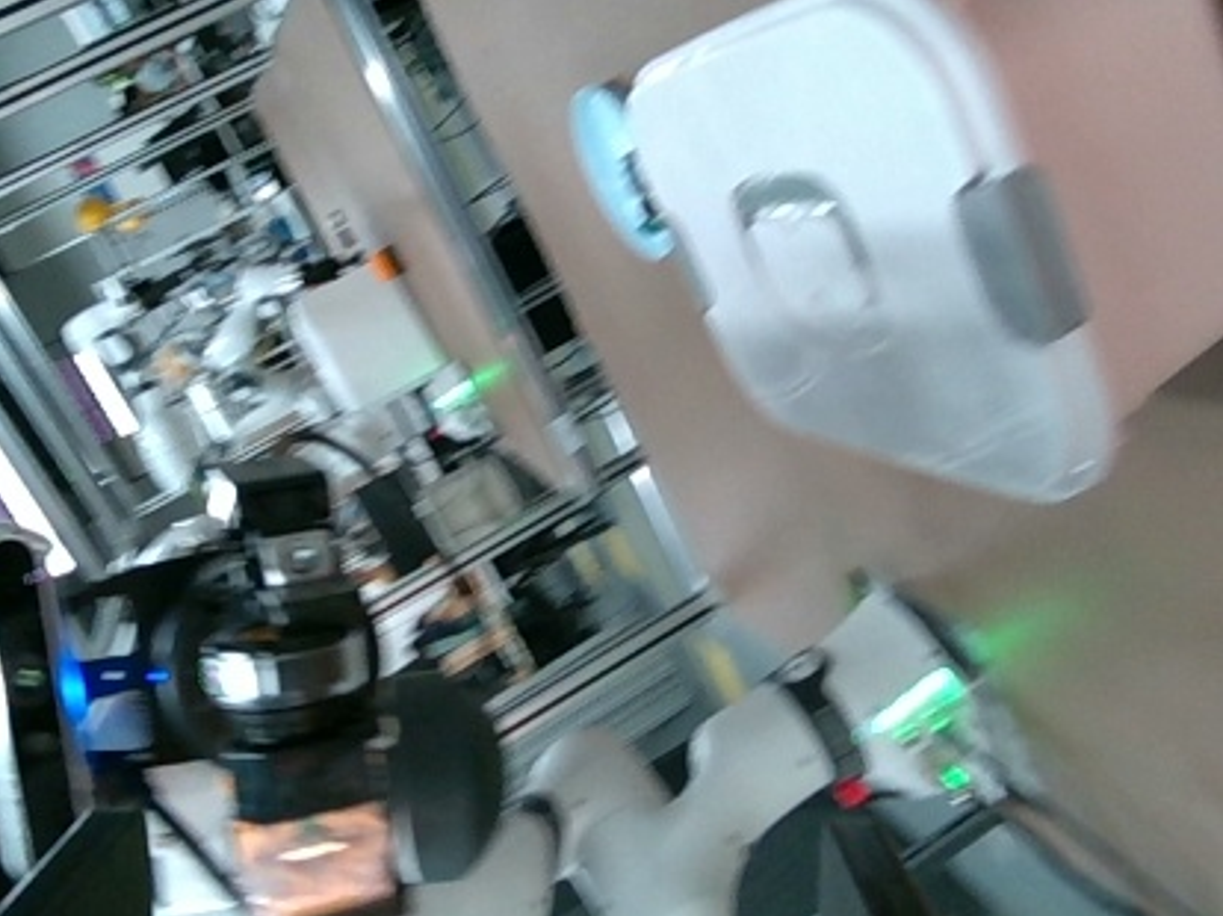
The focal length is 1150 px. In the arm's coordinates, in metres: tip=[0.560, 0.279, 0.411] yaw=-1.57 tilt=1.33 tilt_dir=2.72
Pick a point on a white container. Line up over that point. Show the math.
White container: pixel (890, 214)
Spot straight below the gripper: right of the picture
Offset right in the picture ≈ -0.137 m
Offset up in the picture ≈ -0.242 m
Picture right, in the arm's axes = (cos(yaw), sin(yaw)) = (cos(-1.57), sin(-1.57)) = (0.001, -1.000)
Picture up, in the arm's axes = (-sin(yaw), cos(yaw)) = (1.000, 0.001)
Move = offset right × picture right + offset up × picture up = -0.137 × (0.001, -1.000) + (-0.242) × (1.000, 0.001) = (-0.242, 0.137) m
New position = tip + move = (0.560, 0.279) + (-0.242, 0.137) = (0.318, 0.416) m
Distance to move = √((-0.242)² + 0.137²) = 0.278 m
Lined up already (within 0.02 m)? 0.278 ≥ 0.02, so no
